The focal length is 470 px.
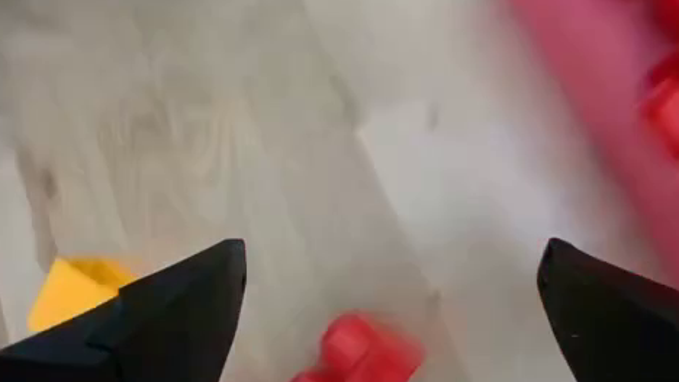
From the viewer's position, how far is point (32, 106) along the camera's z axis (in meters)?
0.300

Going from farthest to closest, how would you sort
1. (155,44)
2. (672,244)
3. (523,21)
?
(155,44) → (523,21) → (672,244)

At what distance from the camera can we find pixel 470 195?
0.226 meters

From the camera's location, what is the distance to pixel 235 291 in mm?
99

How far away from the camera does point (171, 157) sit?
26.9cm

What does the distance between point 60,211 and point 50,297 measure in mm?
64

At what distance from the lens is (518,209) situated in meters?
0.219

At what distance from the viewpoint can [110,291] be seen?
0.239 m

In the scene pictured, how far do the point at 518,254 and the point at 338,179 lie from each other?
94 millimetres

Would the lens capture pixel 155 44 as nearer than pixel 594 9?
No

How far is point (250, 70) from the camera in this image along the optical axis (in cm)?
26.3

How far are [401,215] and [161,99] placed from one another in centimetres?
15.6

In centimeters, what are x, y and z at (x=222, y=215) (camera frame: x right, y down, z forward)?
(-6.3, 1.3, 25.7)

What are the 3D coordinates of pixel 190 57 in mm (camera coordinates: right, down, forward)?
(-87, -78, 274)

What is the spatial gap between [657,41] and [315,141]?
16.9 cm

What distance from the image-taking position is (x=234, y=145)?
10.23 inches

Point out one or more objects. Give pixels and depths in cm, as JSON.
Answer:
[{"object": "red block", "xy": [354, 366], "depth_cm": 20.5}]

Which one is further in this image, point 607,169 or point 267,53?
point 267,53
